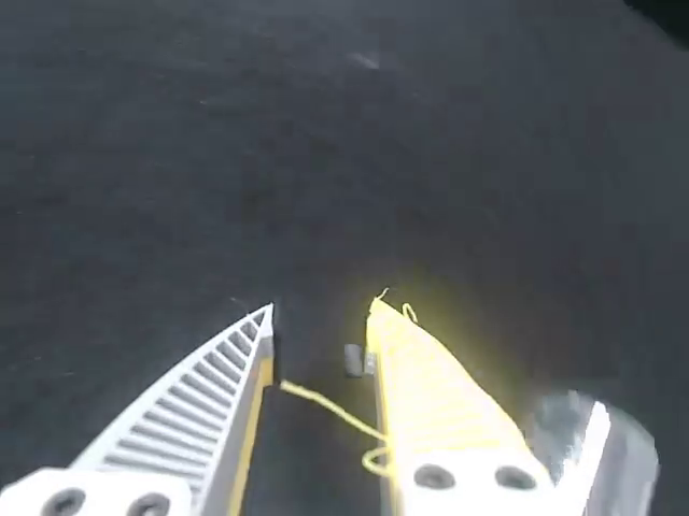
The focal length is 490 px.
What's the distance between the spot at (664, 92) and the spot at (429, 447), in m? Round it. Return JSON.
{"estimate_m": 0.35}

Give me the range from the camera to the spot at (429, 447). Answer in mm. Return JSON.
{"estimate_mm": 84}

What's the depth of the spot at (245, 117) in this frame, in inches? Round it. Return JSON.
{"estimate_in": 8}

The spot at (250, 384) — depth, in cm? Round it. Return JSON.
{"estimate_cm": 11}

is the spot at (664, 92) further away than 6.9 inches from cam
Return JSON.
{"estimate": true}

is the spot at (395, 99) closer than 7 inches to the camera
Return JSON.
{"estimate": false}

